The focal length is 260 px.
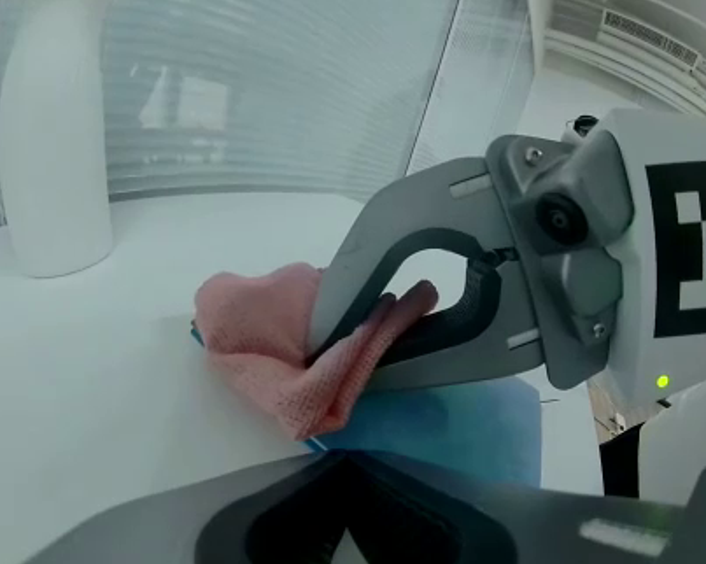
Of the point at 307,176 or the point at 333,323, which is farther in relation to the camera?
the point at 307,176

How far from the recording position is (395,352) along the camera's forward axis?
0.380 feet

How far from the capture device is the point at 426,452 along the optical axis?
123 mm

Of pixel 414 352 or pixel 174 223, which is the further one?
pixel 174 223

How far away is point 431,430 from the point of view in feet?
0.43

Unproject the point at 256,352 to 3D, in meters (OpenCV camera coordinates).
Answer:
(-0.047, 0.034, 0.119)

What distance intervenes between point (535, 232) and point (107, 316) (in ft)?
0.78

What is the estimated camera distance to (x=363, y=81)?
607mm

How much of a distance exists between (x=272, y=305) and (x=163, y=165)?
407 mm

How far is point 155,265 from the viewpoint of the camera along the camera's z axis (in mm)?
206

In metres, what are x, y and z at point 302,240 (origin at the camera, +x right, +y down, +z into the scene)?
(-0.066, -0.055, 0.346)

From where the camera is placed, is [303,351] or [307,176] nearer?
[303,351]

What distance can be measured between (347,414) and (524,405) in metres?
0.14

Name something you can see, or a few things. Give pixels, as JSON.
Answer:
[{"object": "tall white vase", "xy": [56, 107]}]

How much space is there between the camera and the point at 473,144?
1.42m

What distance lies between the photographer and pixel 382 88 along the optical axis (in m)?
0.67

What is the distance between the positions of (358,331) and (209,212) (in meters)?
0.34

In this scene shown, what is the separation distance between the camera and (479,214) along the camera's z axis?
0.09 m
